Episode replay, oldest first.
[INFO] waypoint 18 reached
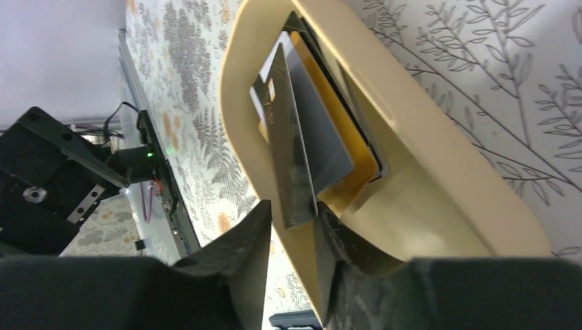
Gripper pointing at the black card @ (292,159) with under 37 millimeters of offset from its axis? Yes.
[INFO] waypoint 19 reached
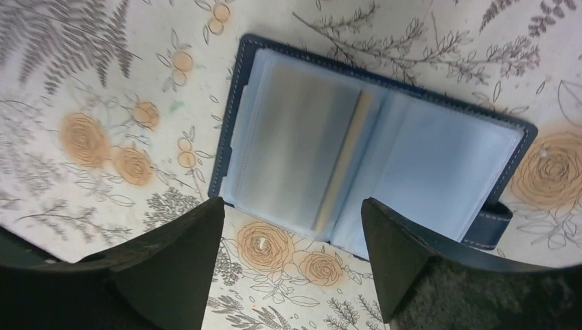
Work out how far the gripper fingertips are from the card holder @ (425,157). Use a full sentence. The gap between the jaw tips and the card holder @ (425,157) is about 70 millimeters.
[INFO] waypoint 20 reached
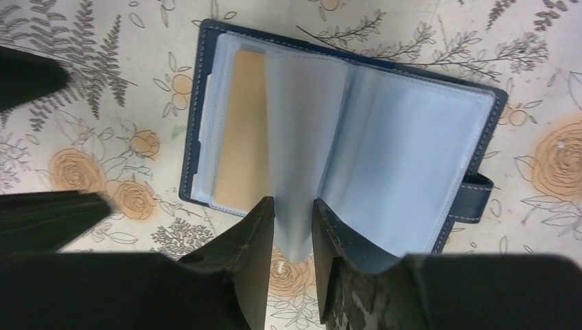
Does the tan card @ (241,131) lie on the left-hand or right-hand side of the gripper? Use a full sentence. From the hand's current position, the tan card @ (241,131) is to the left.
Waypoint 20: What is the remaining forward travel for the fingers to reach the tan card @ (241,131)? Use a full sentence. The approach-axis offset between the TCP and the tan card @ (241,131) is 37 millimeters.
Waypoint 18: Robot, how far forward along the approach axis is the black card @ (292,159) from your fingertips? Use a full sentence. Along where the gripper points, the separation between its tips and the black card @ (292,159) is 14 millimeters.
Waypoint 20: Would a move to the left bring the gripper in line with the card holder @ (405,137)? No.
